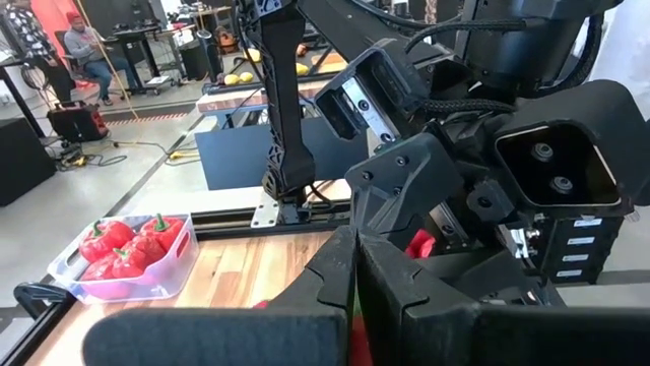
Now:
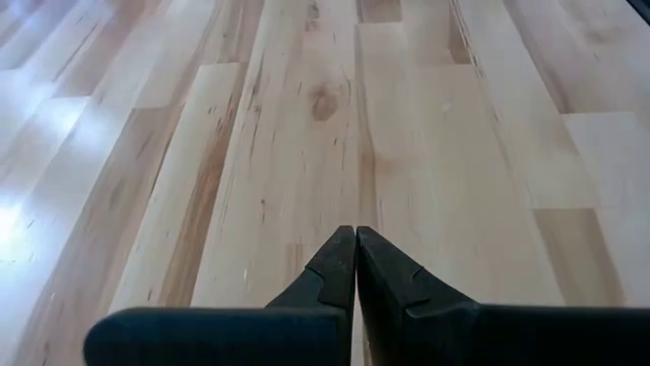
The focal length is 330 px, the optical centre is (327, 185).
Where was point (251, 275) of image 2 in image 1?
out of view
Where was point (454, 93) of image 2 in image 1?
out of view
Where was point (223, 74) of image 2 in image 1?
out of view
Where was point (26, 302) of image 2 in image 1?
out of view
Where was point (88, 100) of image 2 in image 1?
out of view
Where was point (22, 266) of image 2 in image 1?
out of view
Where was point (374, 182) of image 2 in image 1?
out of view
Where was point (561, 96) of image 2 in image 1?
out of view
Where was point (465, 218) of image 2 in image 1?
out of view
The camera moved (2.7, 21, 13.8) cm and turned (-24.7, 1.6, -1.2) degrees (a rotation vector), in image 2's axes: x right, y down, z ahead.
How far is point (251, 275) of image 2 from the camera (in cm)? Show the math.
Match in image 1: out of view, so can't triangulate
Estimated depth ≈ 17.3 cm
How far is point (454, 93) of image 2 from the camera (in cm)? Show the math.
Match in image 1: out of view, so can't triangulate
Estimated depth ≈ 23.3 cm
